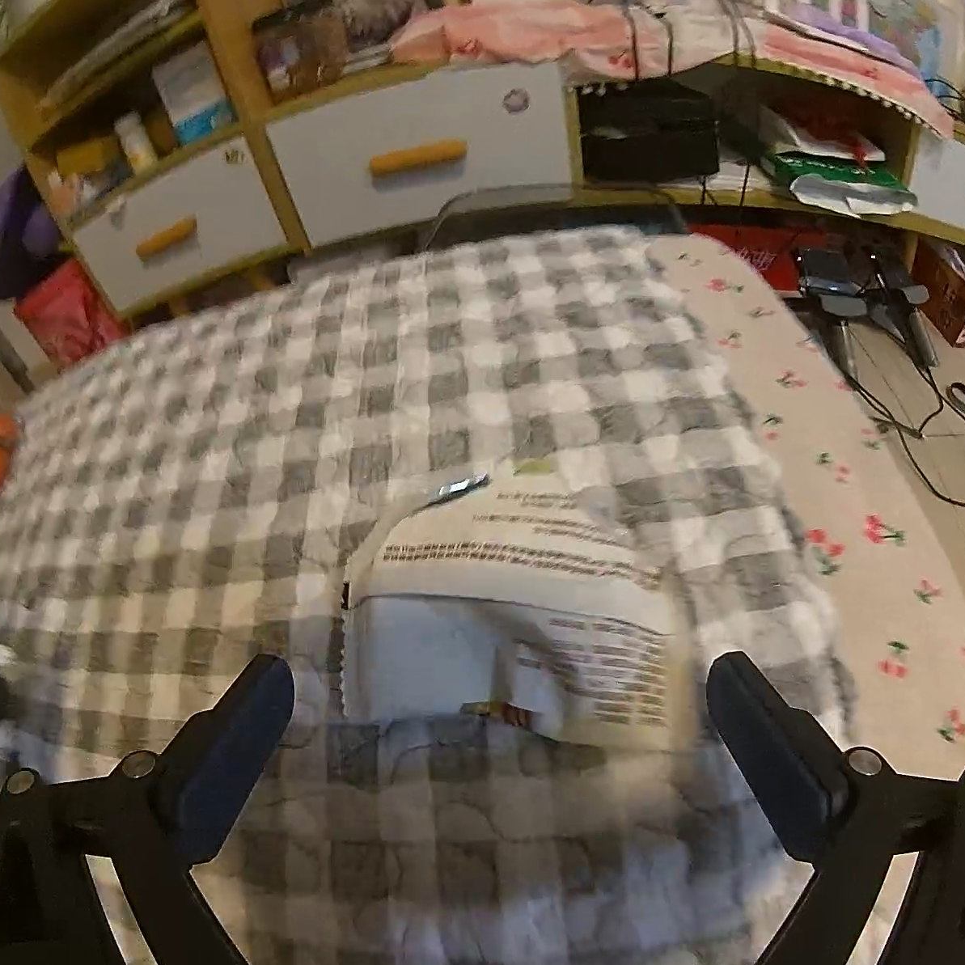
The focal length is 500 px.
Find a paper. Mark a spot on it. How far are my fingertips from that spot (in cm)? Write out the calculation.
Where the fingertips would meet: at (504, 654), depth ≈ 12.9 cm
Paper: at (505, 603), depth ≈ 12.2 cm
Ahead = object depth − fingertip depth = 12.2 − 12.9 = -0.7 cm
Right of the fingertips ≈ 0.0 cm
Down from the fingertips ≈ -1.5 cm
Total distance = √(ahead² + right² + down²) = √((-0.7)² + 0.0² + (-1.5)²) = 1.7 cm
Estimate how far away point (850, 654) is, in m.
0.118
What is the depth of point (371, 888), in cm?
10.1
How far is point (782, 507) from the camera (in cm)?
14.5
